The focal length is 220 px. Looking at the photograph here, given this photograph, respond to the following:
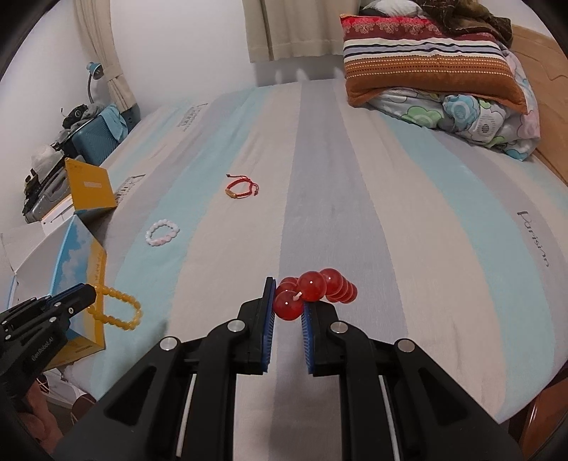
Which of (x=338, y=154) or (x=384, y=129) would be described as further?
(x=384, y=129)

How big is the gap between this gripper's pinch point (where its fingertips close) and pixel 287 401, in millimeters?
144

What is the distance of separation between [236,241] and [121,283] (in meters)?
0.230

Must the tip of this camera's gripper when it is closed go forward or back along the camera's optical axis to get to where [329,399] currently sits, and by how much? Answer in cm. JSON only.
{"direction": "forward", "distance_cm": 4.0}

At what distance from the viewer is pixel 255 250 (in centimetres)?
30.8

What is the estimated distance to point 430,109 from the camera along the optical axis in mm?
537

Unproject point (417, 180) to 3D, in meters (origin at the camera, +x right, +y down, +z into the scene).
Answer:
(0.255, -0.102, 0.377)

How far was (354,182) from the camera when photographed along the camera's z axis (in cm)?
39.0

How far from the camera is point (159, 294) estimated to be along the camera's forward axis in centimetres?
27.1

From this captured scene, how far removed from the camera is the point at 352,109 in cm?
68.0

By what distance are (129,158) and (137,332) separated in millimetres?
803

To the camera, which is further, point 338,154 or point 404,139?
point 404,139

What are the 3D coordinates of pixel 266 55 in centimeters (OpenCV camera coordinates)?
(-11.3, -82.1, 76.9)

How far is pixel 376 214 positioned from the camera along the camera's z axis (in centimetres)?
32.8

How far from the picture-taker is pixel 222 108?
0.838 metres

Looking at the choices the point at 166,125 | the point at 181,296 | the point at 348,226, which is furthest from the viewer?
the point at 166,125

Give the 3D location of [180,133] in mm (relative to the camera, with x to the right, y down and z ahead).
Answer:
(-455, -407, 763)

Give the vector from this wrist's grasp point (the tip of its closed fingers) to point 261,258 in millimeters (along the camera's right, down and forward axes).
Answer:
(-40, 1, 168)

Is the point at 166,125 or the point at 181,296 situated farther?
the point at 166,125

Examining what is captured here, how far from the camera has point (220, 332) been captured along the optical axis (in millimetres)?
69

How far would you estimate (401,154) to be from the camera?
455 mm

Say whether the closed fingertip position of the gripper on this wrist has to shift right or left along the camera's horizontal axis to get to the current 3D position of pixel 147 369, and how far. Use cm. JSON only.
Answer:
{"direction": "left", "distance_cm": 4.6}

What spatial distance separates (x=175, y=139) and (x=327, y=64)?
837mm

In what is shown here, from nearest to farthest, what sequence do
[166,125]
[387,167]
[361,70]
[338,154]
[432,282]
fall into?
[432,282] → [387,167] → [338,154] → [361,70] → [166,125]

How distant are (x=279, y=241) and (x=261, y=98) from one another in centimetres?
81.5

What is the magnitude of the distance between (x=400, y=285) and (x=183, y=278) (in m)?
0.295

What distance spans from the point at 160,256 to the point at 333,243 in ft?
0.918
